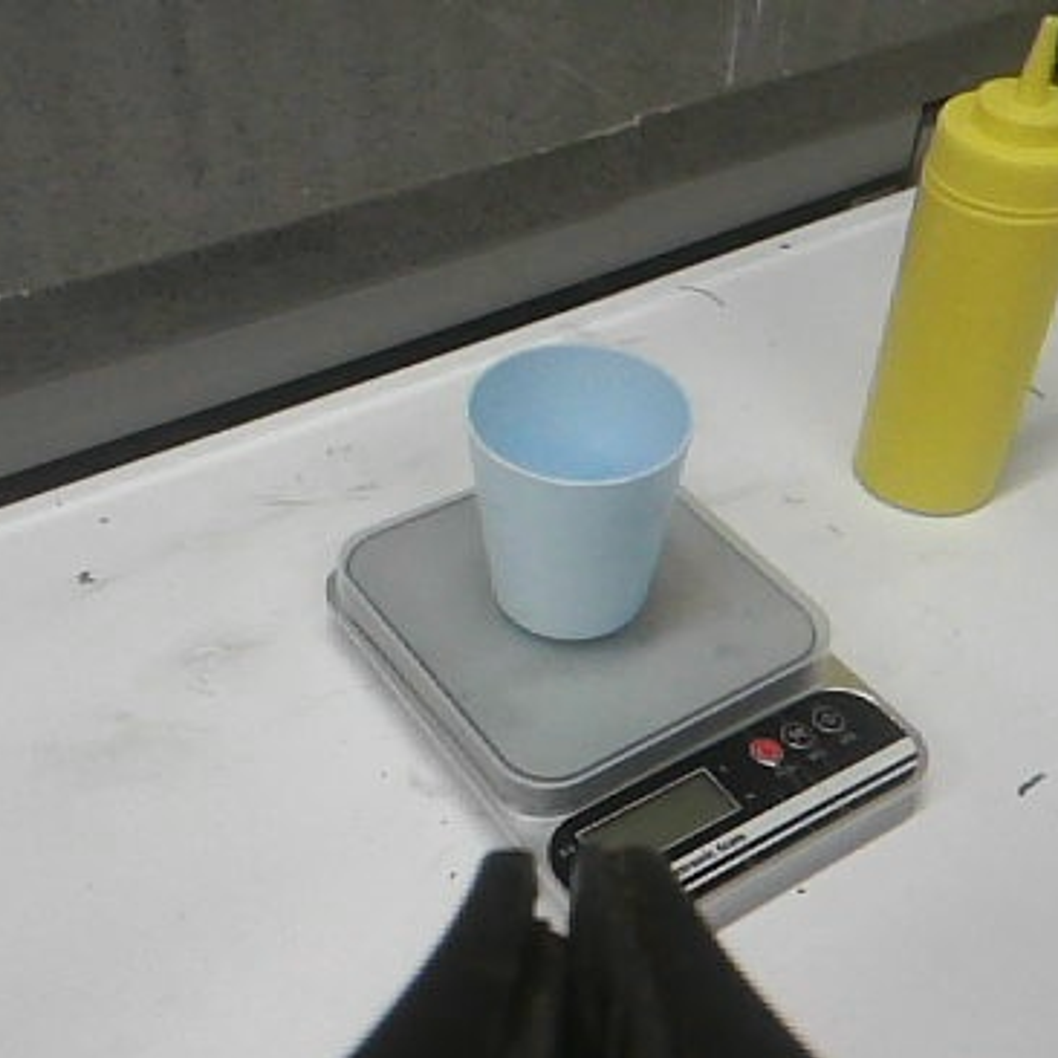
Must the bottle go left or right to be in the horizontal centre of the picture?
Left.
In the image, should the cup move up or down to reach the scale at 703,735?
Down.
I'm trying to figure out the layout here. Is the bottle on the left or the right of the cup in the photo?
Right.
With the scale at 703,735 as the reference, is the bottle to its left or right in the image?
Right.
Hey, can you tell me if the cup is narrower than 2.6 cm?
No.
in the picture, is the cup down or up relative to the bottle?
Down.
